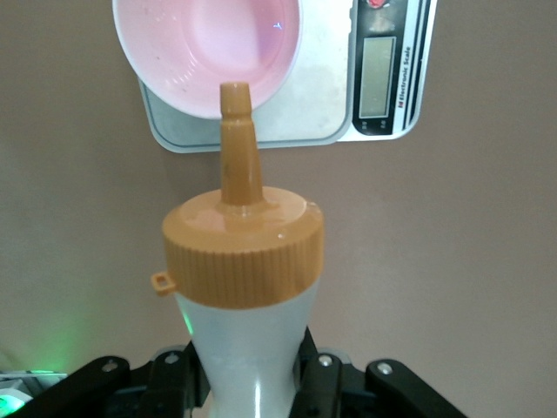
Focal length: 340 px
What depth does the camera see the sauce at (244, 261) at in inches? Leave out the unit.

3.5

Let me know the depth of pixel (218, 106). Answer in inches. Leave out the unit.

6.3

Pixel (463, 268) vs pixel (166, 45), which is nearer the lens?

pixel (166, 45)

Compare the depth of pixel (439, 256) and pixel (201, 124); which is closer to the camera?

pixel (201, 124)

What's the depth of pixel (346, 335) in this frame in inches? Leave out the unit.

16.2

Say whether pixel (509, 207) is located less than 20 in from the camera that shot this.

yes

